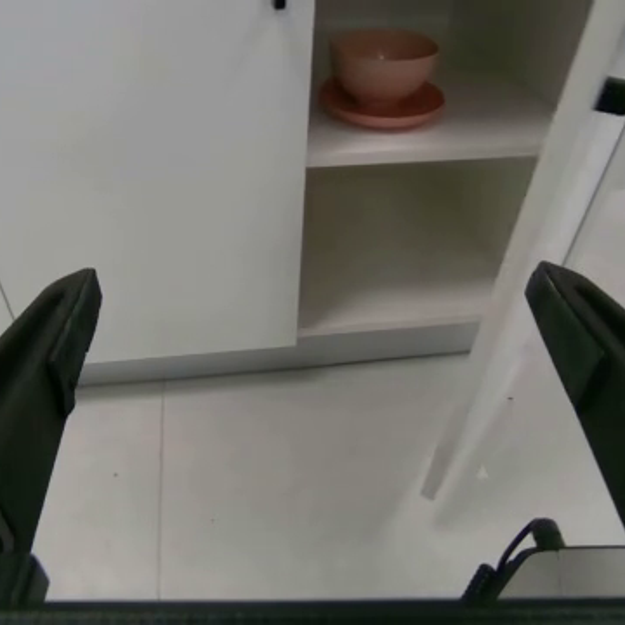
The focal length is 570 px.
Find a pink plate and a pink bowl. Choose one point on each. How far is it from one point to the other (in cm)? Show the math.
Pink plate: at (421, 106), depth ≈ 75.7 cm
Pink bowl: at (393, 66), depth ≈ 72.1 cm
Gap in the image plane ≈ 5.8 cm
Depth gap = 75.7 − 72.1 = 3.6 cm
Total distance = √(gap in the image plane² + depth gap²) = √(5.8² + 3.6²) = 6.8 cm
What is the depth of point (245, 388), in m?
0.933
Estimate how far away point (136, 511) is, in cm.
78.5
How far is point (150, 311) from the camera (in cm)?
77.8
